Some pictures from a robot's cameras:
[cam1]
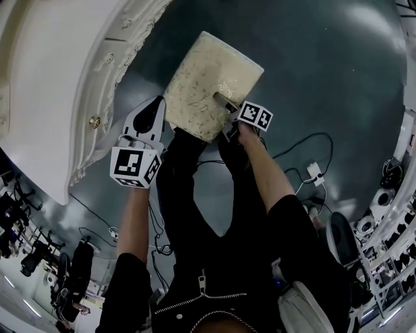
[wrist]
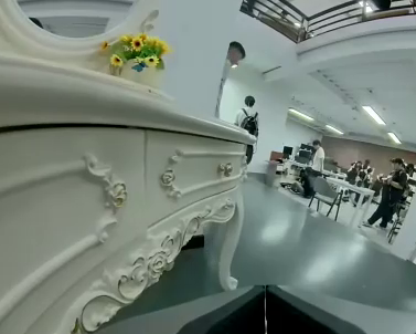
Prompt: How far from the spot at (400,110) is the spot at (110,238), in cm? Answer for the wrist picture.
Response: 514.6 centimetres

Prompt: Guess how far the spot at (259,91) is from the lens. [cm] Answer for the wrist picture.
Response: 385.4 centimetres

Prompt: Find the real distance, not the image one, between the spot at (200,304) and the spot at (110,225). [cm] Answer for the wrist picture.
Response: 12.1 centimetres

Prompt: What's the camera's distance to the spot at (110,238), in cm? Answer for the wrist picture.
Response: 15.3 centimetres

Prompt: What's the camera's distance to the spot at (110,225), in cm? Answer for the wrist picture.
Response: 15.3 centimetres

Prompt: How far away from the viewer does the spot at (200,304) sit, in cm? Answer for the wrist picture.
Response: 7.1 centimetres

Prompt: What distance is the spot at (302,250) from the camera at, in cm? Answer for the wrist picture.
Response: 109.3 centimetres

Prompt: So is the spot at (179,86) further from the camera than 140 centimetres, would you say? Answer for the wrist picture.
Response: no

